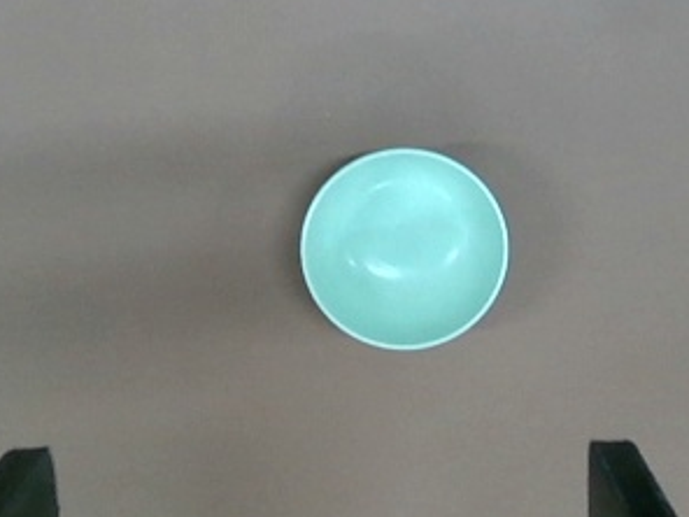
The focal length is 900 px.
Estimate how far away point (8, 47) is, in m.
0.61
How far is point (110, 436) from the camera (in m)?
0.66
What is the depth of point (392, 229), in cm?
62.8
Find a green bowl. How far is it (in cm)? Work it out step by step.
Pixel: (406, 231)
Opposite edges: (301, 249), (506, 249)
Size in pixels = 506 − 301 = 205 px
True size ≈ 13.7 cm
Distance from the camera = focal length × true size / size in pixels = 900 × 13.7 / 205 = 60.1 cm
